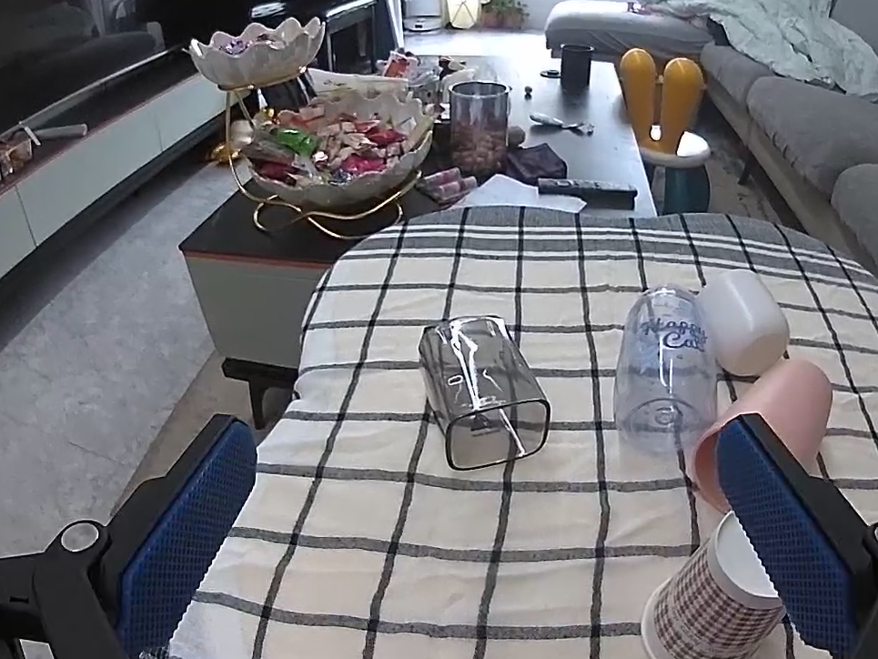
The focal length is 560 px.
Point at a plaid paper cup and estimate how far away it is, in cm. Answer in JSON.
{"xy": [711, 617], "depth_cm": 20.1}
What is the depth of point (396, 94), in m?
0.91
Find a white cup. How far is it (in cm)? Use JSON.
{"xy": [743, 321], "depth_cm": 40.5}
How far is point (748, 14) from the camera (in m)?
2.12
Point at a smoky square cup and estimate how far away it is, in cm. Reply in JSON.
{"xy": [484, 390], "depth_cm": 34.2}
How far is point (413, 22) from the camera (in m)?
4.59
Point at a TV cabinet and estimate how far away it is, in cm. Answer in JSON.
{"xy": [38, 180], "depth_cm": 118.8}
